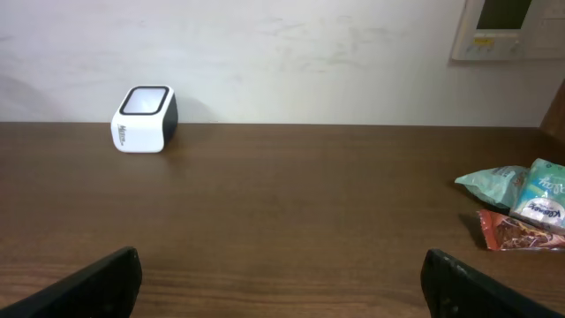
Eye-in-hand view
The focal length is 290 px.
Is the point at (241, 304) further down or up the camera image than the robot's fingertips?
Down.
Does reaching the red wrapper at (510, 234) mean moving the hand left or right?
Right.
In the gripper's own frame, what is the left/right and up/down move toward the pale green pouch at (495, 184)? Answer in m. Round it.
Right 0.29 m, down 0.12 m.
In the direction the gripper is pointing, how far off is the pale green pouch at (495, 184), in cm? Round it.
Around 26 cm.
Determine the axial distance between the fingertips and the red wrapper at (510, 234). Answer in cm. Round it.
Around 18 cm.
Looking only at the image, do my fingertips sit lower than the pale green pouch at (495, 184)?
Yes.
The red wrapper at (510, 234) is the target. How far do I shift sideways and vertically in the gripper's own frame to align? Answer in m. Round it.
Right 0.25 m, down 0.14 m.
